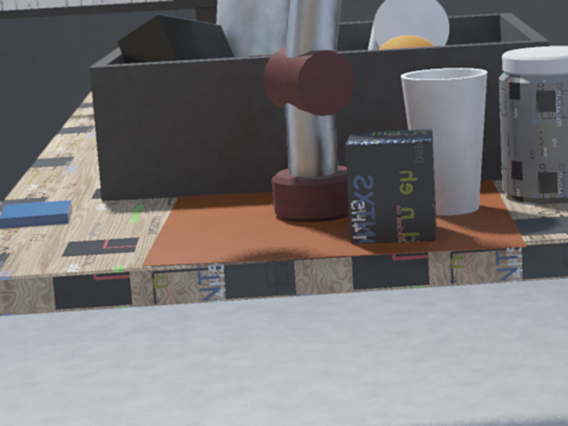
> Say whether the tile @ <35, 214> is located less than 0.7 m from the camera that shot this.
No.
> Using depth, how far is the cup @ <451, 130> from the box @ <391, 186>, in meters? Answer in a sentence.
Measured in 3D, the distance from the cup @ <451, 130> to the box @ <391, 186> is 0.10 m.
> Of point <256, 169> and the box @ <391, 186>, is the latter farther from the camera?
No.
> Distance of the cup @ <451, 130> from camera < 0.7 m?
No.
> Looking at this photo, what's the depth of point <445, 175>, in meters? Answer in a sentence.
Measured from the camera, point <445, 175> is 1.15 m away.
